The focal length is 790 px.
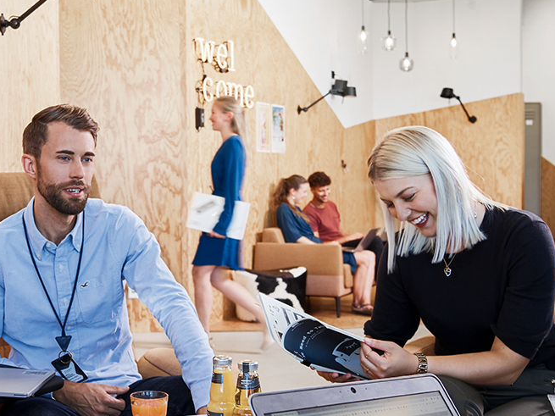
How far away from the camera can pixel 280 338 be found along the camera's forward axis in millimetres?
2009

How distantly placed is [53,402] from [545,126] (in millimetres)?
9971

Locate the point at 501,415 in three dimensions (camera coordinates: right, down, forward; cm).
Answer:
(56, 53, 203)

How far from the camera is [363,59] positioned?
36.0 feet

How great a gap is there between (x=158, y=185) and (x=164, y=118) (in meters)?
0.52

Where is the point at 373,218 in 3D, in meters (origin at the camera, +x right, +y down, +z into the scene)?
(1.30, 0.15, 11.08)

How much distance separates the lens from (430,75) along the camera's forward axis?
1116 centimetres

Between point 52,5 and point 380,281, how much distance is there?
263 cm

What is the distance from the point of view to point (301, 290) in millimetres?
6721

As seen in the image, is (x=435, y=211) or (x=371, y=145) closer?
(x=435, y=211)

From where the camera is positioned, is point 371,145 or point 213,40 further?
point 371,145

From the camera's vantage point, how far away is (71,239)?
96.1 inches

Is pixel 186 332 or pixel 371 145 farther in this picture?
pixel 371 145

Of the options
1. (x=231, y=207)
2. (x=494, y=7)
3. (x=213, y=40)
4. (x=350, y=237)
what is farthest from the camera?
(x=494, y=7)

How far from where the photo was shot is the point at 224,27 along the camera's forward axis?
22.7 feet

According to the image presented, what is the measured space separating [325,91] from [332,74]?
32cm

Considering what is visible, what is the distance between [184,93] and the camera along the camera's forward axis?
6123 millimetres

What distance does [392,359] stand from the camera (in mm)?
2023

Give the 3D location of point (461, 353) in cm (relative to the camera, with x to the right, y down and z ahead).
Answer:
(52, 42, 230)

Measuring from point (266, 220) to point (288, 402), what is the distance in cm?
666

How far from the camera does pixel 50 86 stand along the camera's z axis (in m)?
4.14

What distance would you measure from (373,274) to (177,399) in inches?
205

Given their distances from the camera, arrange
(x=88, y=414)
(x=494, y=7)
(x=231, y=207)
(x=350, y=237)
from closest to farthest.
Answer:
(x=88, y=414), (x=231, y=207), (x=350, y=237), (x=494, y=7)
